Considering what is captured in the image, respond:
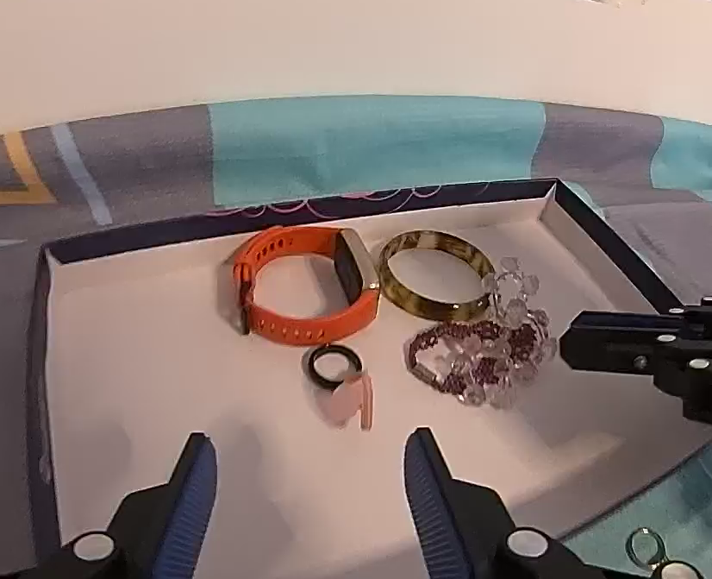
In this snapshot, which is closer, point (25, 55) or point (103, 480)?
point (103, 480)

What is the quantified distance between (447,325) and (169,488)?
0.17 meters

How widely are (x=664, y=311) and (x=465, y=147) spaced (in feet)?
0.60

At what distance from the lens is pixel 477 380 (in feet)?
0.72

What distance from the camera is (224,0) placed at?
26.3cm

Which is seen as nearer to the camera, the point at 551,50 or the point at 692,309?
the point at 692,309

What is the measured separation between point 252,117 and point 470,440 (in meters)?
0.22

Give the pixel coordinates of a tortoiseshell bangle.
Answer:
(434, 276)

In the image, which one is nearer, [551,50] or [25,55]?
[25,55]

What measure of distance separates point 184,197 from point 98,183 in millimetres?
54

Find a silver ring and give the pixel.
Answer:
[644, 544]

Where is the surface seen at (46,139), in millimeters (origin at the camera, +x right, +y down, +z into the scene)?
(-173, -87, 254)

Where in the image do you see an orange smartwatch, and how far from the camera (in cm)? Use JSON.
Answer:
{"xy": [303, 292], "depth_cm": 24.7}

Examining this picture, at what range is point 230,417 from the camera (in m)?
0.19

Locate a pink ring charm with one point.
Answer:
(352,409)

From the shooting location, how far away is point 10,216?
268 mm

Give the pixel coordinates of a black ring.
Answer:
[334, 365]

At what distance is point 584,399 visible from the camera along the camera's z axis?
22.7cm

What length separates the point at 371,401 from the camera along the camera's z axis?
195mm

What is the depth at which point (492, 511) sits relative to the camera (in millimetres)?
89

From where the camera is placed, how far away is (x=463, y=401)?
21.5 centimetres

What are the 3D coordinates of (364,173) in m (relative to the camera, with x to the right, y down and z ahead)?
(0.006, -0.076, 0.345)
